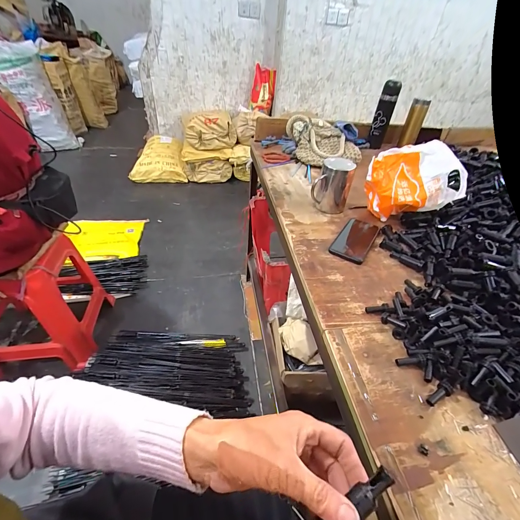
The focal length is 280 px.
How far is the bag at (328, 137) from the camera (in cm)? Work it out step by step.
Edge pixels: (287, 135), (361, 152)
True size ≈ 26.9 cm
Size in pixels = √((361 − 287)² + (152 − 135)²) = 76 px
Distance from the camera = focal length × true size ÷ size in pixels = 280 × 26.9 ÷ 76 = 99.1 cm
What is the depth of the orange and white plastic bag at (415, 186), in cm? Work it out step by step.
Edge pixels: (364, 190), (465, 168)
True size ≈ 24.5 cm
Size in pixels = √((465 − 364)² + (190 − 168)²) = 103 px
Distance from the camera = focal length × true size ÷ size in pixels = 280 × 24.5 ÷ 103 = 66.6 cm
